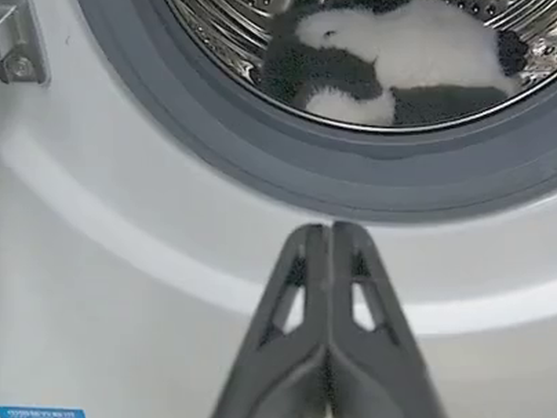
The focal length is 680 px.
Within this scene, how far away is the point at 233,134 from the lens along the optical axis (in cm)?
39.0

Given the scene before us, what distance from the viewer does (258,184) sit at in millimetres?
408

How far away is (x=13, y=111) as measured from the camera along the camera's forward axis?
0.39 metres

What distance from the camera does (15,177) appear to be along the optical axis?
0.40m

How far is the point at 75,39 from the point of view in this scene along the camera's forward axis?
364 millimetres

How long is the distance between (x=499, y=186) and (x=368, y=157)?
0.305 feet

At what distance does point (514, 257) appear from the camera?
41.9 centimetres

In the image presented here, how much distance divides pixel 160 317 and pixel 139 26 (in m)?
0.20

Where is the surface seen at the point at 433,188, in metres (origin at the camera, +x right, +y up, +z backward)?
(0.092, 0.012, -0.399)

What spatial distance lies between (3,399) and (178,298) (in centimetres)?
18.6

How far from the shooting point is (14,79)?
377mm

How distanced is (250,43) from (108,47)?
4.92 inches

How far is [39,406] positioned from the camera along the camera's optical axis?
529mm

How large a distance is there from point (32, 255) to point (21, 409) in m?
0.17

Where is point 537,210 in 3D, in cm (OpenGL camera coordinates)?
(15.6, -0.1, -39.8)

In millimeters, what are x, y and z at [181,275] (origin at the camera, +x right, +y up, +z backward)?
(-63, -43, -440)

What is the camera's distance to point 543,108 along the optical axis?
0.40 m
